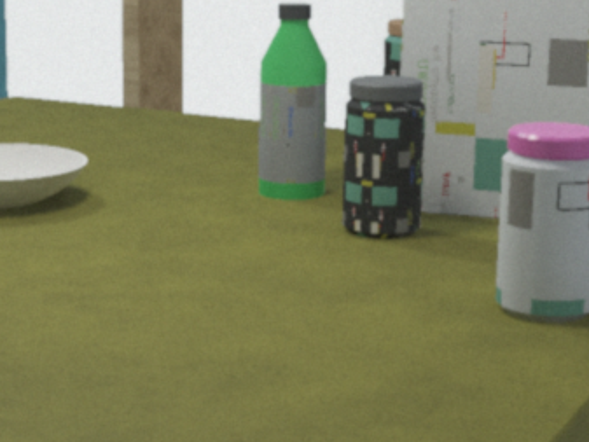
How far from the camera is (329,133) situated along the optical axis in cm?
165.9

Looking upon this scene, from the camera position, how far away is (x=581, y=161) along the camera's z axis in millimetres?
961

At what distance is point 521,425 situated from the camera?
0.80 meters

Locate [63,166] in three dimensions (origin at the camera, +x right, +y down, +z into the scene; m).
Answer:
(-0.207, -0.049, 1.345)

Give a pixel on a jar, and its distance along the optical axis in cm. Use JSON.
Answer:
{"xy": [383, 156], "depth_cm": 117.4}

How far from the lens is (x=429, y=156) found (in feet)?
4.19

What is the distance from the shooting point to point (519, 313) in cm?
98.8

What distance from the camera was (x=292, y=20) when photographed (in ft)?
4.28

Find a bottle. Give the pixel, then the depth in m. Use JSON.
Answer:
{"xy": [292, 109], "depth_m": 1.308}

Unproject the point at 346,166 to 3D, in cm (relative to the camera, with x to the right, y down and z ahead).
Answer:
(4.2, -4.3, 119.6)

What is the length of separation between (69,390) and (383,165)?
411 millimetres

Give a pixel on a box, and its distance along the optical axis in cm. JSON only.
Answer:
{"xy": [521, 14], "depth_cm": 123.0}

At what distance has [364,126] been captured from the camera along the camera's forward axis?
3.850 feet

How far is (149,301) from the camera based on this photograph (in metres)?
1.01
